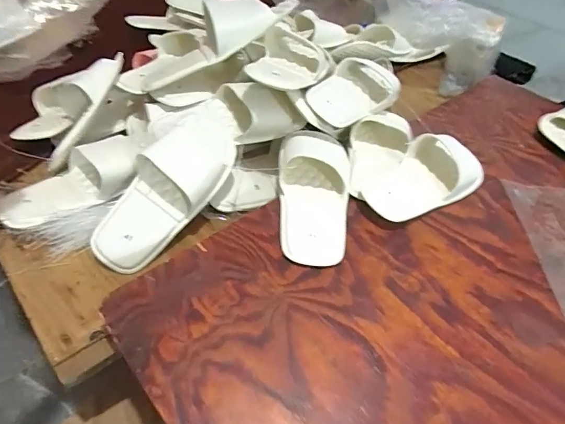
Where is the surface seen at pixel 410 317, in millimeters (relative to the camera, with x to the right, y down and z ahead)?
(140, 115, 407)

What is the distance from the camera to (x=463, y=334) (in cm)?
40.0

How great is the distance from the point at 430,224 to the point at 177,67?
1.401 feet

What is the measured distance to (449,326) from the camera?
40.4 cm

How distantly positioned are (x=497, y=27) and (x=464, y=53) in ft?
0.294

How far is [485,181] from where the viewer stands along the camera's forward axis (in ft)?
1.908

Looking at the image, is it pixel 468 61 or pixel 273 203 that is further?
pixel 468 61

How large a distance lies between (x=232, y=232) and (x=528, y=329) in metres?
0.355

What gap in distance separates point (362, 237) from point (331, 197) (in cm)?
6.9

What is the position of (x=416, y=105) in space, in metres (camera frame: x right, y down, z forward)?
(0.320, -0.254, 0.887)

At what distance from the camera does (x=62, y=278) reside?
0.467 metres

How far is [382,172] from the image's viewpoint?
54.1 centimetres

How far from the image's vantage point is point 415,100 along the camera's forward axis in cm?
88.3

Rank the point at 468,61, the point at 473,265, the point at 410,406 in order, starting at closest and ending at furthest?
the point at 410,406 < the point at 473,265 < the point at 468,61

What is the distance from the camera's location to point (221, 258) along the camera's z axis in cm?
43.9

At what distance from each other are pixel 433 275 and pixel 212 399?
0.935 feet

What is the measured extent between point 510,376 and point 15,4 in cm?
106.6

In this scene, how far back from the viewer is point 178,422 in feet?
1.060

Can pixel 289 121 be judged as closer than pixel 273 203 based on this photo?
No

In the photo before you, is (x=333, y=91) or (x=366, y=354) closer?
(x=366, y=354)

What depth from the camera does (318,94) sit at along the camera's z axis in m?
0.559

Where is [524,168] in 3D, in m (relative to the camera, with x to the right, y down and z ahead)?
(0.400, -0.072, 0.616)

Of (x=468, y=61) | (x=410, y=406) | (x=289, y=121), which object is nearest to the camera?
(x=410, y=406)
